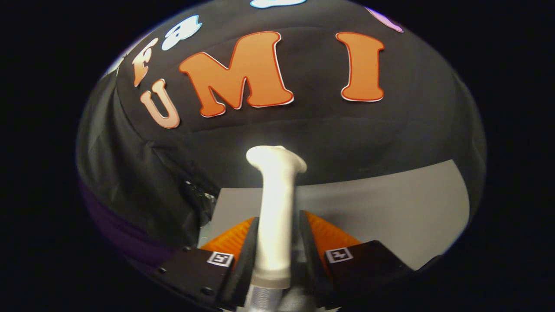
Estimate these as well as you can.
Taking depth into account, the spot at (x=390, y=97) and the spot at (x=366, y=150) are 12.2 inches apart.
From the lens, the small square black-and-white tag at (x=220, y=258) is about 2.2 inches away.
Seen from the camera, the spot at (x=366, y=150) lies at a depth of 22.6 inches.
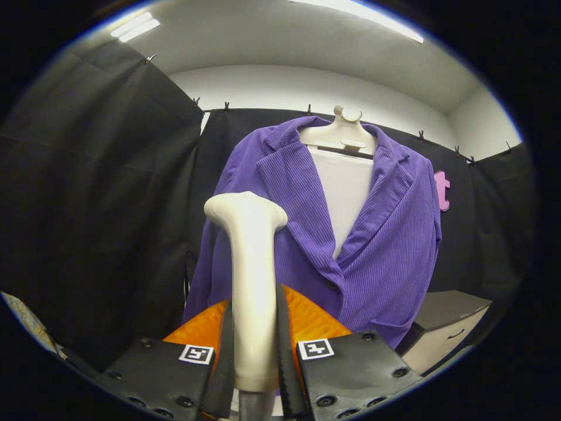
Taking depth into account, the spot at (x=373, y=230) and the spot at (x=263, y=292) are 8.5 inches apart.
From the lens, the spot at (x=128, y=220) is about 24.7 inches away.
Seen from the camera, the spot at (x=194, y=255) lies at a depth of 40.7 inches.
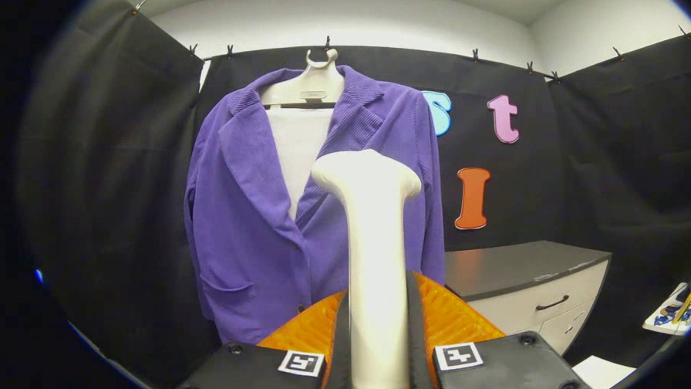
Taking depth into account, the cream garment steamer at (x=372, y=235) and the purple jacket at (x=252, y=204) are 11.2 inches apart.
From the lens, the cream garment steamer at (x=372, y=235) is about 5.3 inches away.
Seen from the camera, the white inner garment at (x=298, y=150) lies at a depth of 15.8 inches.
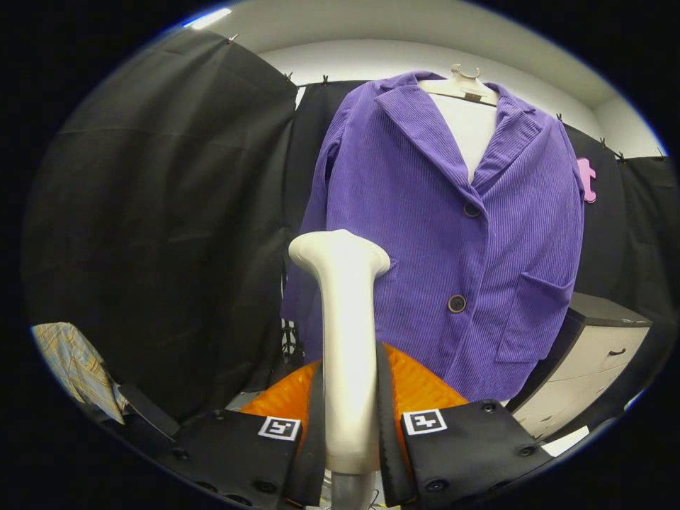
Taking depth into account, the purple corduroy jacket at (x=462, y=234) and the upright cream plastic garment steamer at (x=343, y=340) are 8.2 inches apart.
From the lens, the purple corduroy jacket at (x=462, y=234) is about 9.7 inches away.
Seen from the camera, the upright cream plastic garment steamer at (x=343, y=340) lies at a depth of 4.7 inches.
